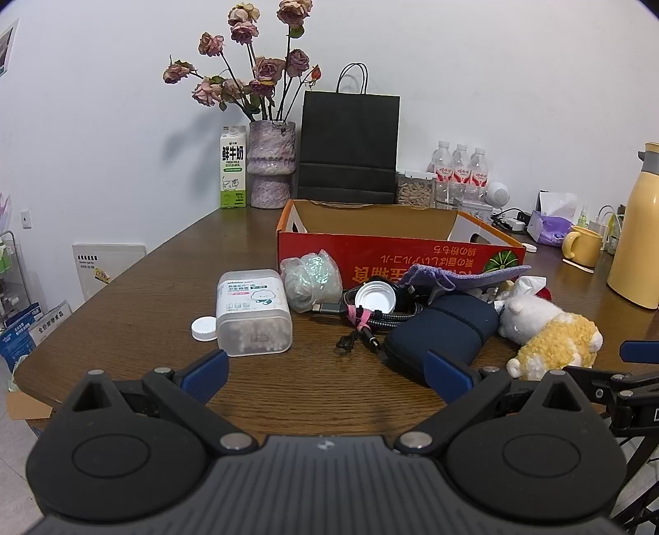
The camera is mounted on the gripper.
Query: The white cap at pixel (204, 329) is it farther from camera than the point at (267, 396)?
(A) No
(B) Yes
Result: B
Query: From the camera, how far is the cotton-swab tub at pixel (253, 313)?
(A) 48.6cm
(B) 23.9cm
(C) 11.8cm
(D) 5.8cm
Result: B
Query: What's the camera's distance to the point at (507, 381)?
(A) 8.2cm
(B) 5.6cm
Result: A
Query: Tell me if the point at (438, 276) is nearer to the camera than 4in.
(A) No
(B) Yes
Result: A
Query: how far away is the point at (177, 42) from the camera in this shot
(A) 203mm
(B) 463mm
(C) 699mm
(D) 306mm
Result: C
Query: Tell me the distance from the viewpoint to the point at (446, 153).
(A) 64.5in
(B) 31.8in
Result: B
